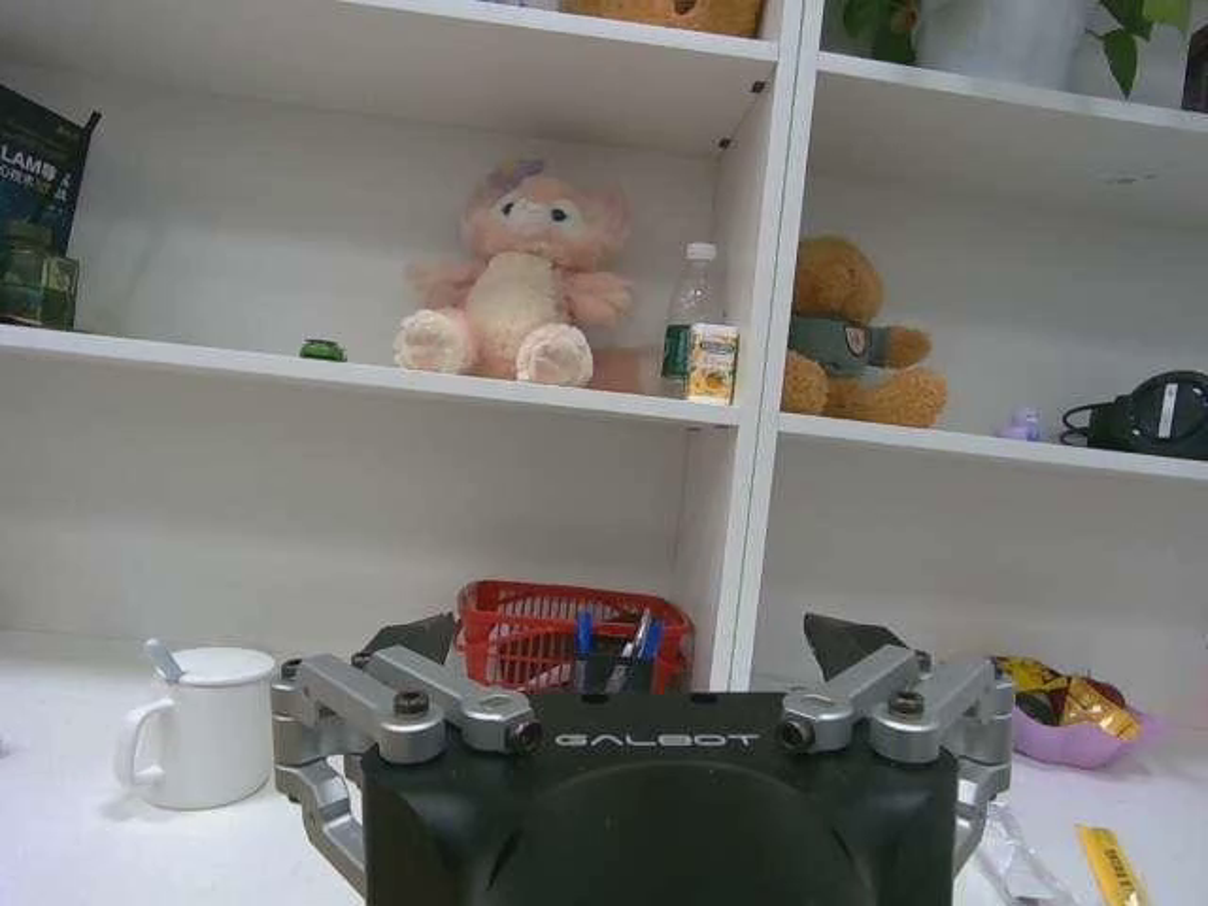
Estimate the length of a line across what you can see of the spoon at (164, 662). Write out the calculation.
Actual span: about 3.8 cm
Edge pixels: (148, 640), (178, 681)
Apparent span = sqrt((178 - 148)^2 + (681 - 640)^2) = 51 px
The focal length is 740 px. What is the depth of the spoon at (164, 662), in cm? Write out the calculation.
Depth = focal length * actual span / apparent span = 740 * 3.8 / 51 = 55.1 cm
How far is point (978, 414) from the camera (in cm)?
96.9
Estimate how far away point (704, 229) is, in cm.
93.0
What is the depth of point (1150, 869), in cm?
61.1
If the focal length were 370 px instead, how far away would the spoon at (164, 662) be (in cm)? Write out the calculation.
Depth = focal length * actual span / apparent span = 370 * 3.8 / 51 = 27.6 cm
